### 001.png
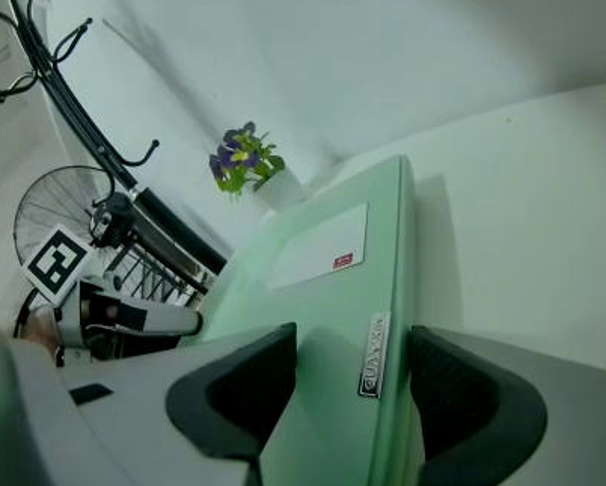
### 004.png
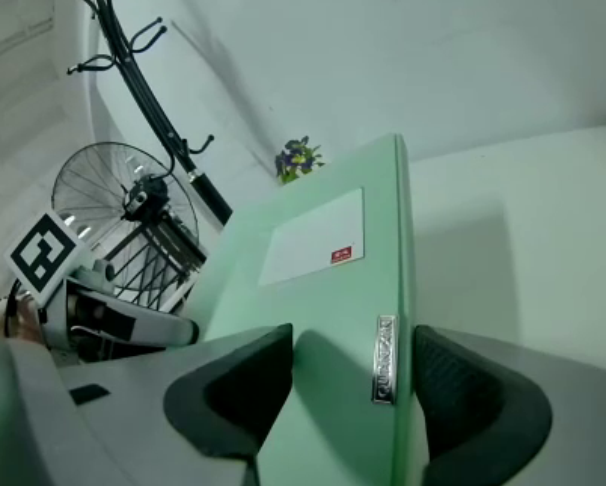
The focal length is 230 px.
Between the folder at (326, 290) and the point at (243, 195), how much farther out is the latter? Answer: 0.844 metres.
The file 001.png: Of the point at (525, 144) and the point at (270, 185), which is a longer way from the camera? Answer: The point at (270, 185) is further away.
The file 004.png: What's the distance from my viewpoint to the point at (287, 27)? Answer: Roughly 0.378 metres.
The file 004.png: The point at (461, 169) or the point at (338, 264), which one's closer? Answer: Should be the point at (338, 264).
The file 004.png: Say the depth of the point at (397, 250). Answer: Depth: 0.099 metres.
